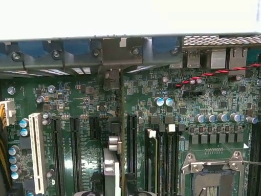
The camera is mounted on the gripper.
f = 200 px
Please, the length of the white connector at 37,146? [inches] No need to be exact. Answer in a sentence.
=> The overall length of the white connector at 37,146 works out to 3 inches.
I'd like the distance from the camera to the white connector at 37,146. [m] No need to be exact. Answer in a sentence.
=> The estimated depth of the white connector at 37,146 from the camera is 0.21 meters.
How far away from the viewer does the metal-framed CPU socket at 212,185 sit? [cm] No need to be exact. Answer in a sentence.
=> Along the camera's viewing axis, the metal-framed CPU socket at 212,185 is 23 centimeters out.
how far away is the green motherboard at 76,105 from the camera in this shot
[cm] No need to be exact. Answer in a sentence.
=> The camera sees the green motherboard at 76,105 at a depth of 22 centimeters.
